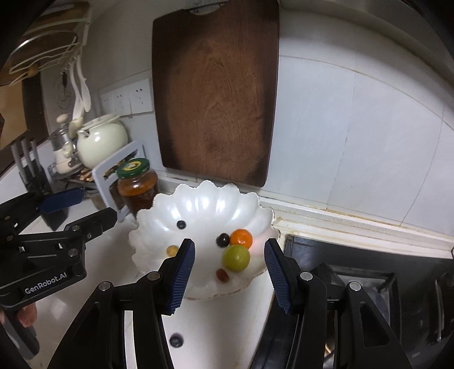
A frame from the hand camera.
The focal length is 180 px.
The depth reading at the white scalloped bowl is 42 cm.
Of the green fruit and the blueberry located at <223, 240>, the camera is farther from the blueberry.
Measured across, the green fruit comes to 5 cm.
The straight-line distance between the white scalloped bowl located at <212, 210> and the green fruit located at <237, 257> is 16 cm.
